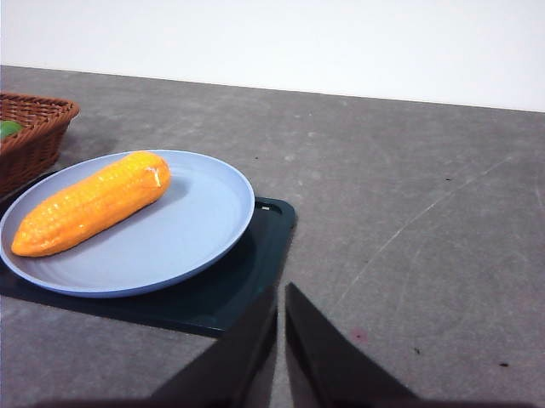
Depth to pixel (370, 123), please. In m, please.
0.577 metres
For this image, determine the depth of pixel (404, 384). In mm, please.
224 millimetres
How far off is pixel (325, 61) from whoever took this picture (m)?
0.662 metres
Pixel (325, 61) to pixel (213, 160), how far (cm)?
37.0 centimetres
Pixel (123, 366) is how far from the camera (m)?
0.228 metres
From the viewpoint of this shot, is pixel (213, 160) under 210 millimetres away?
No
